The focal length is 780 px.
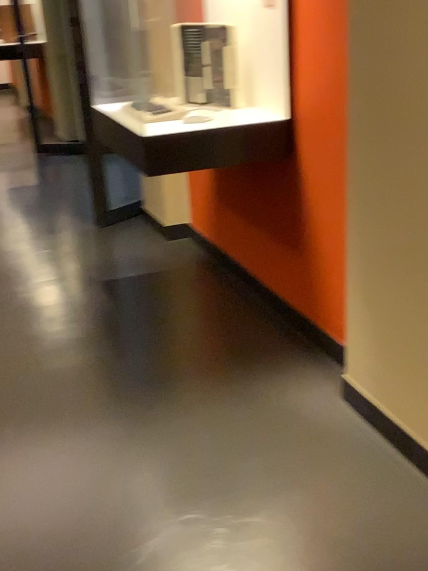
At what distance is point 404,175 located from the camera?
211 centimetres

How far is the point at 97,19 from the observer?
15.4ft

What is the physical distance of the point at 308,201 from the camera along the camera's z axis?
2.90 meters

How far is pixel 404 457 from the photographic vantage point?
2387 millimetres

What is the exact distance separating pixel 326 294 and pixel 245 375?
1.47 feet

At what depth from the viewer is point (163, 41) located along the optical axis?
3.55 m

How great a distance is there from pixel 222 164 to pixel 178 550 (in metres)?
1.56

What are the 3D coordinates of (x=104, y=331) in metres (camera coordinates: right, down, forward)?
(-0.48, 0.20, 3.47)

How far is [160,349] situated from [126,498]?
101cm

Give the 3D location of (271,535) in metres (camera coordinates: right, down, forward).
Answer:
(0.16, 0.68, 2.11)

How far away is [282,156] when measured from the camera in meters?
3.10

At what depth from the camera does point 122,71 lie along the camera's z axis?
4694 millimetres

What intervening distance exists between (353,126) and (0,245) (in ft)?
9.81

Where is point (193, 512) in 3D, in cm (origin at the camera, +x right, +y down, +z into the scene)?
(-6, 65, 222)

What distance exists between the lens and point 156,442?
2.59m

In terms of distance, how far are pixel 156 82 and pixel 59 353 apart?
1338 millimetres

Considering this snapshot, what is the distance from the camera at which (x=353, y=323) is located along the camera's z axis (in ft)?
7.98
